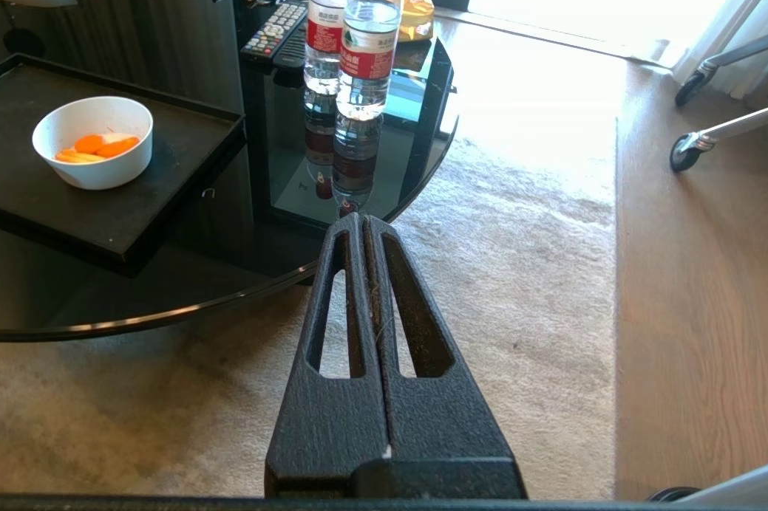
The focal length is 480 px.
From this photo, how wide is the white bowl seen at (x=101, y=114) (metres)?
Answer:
0.122 m.
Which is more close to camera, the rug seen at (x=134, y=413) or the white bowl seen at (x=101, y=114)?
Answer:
The white bowl.
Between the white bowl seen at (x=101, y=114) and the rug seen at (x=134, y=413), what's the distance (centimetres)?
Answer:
49.5 cm.
